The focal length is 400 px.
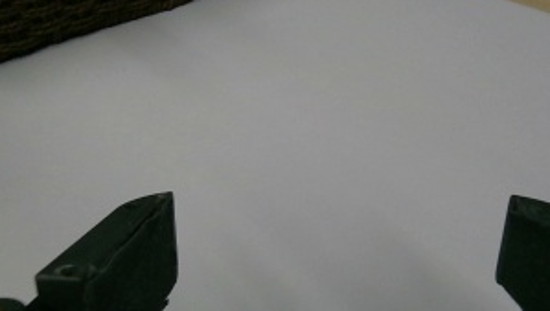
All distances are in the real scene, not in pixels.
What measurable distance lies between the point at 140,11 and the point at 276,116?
19.3 cm

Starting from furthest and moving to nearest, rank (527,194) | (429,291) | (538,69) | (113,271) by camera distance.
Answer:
(538,69) > (527,194) > (429,291) > (113,271)

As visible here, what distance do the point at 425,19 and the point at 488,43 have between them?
0.197 feet

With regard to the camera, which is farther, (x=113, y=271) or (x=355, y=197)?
(x=355, y=197)

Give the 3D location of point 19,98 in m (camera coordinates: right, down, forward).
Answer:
(-0.184, -0.041, 0.299)

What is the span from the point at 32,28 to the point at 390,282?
32.9cm

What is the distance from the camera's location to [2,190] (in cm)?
23.5

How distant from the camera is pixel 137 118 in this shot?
277mm

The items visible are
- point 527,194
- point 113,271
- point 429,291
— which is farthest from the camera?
point 527,194

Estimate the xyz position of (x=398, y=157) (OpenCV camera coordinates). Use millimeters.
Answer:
(75, 1, 238)

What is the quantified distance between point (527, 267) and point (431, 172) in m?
0.153

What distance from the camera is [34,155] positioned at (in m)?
0.255

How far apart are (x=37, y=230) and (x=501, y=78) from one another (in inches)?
12.57

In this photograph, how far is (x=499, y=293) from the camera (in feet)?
0.567

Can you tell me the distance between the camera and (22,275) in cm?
19.5

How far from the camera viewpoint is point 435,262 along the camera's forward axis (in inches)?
7.34

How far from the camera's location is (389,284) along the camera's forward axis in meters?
0.180

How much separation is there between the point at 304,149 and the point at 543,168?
0.466ft

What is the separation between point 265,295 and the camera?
0.590 feet

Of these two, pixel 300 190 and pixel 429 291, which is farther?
pixel 300 190

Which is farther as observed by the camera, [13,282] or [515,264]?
[13,282]

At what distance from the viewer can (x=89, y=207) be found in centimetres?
22.3

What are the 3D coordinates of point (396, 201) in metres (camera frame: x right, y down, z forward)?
(0.067, 0.025, 0.215)
